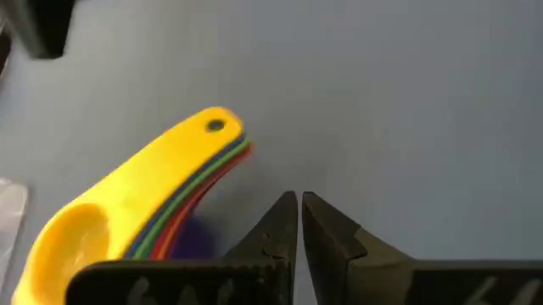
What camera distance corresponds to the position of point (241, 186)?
0.611ft

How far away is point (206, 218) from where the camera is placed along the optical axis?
0.186m

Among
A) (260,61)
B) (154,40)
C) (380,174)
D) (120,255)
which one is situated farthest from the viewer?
(154,40)

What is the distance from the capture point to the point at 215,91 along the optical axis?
0.796ft

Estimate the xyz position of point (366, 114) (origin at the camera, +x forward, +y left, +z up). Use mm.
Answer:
(176, -60, 26)

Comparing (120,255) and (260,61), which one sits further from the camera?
(260,61)

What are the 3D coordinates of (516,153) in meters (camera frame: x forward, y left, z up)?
(0.140, -0.125, 0.001)

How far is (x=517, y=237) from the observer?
12.7 cm

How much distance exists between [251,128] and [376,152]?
89 millimetres

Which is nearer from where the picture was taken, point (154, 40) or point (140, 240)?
point (140, 240)

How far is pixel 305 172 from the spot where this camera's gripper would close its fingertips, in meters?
0.066

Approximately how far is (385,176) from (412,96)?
5.6 centimetres

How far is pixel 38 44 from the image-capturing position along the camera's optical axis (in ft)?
0.421

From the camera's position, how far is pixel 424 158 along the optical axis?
0.154m

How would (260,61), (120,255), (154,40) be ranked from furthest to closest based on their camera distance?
(154,40) > (260,61) > (120,255)

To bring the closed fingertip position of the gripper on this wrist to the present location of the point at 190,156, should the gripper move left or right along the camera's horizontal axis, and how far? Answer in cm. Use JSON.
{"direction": "left", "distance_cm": 5.1}

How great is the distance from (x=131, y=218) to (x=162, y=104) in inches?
6.32

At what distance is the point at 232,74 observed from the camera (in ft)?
0.800

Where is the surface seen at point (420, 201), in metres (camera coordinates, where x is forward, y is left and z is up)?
(0.146, -0.078, -0.025)

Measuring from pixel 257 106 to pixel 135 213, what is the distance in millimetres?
121

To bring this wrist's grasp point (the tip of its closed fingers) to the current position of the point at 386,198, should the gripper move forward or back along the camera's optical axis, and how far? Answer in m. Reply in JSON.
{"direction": "forward", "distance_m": 0.043}

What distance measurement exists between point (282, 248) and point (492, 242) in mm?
124

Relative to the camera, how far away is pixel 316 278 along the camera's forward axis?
0.267 feet

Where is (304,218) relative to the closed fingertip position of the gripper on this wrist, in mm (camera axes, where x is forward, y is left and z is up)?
(-16, 0, -2)

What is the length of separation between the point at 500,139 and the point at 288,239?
144 millimetres

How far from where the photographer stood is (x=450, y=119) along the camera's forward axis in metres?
0.158

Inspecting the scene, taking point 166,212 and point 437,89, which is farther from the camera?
point 437,89
